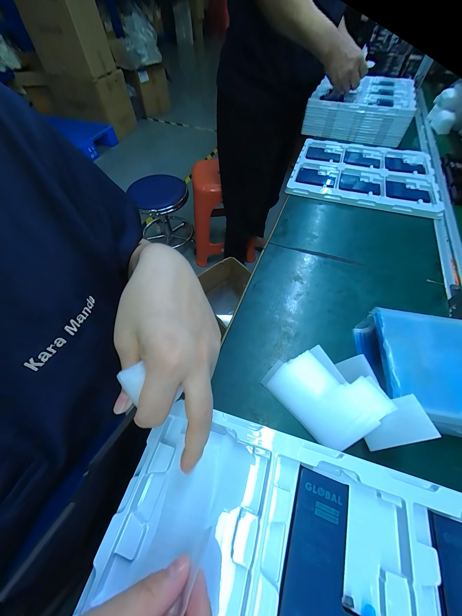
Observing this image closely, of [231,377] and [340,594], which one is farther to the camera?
[231,377]

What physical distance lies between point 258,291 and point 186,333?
0.223m

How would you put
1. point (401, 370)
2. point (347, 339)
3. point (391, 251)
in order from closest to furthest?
1. point (401, 370)
2. point (347, 339)
3. point (391, 251)

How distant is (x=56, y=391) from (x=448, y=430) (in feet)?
1.245

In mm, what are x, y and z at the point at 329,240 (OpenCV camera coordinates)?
(186, -128, 410)

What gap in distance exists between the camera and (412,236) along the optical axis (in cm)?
40.2

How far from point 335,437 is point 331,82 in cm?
93.2

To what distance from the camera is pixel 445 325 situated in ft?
0.873

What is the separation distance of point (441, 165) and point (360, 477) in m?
0.755

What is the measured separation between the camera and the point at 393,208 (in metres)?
0.452

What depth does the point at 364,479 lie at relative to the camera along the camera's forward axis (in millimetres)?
173

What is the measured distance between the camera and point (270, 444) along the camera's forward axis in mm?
188

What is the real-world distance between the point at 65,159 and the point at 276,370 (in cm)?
29.0

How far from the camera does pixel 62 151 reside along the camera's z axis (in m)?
0.177

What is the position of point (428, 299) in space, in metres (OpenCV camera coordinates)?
(0.308, -0.013, 0.338)

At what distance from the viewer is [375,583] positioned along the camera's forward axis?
14.9 centimetres

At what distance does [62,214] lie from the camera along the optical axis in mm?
168

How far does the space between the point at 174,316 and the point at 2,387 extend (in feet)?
0.393

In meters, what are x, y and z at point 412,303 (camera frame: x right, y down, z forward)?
(0.283, -0.008, 0.337)

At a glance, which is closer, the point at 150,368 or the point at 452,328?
the point at 150,368

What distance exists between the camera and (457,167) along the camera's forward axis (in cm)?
52.8

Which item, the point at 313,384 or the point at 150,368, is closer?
the point at 150,368

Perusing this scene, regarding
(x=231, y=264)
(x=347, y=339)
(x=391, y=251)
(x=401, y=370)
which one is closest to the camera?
(x=401, y=370)
